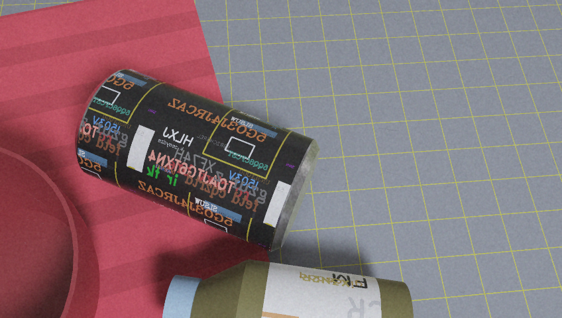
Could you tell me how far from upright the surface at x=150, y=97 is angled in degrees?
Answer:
74
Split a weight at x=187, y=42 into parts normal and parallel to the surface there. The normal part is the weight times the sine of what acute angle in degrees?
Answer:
90
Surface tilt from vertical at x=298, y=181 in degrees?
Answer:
46
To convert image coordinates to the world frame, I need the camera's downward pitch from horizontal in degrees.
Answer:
66
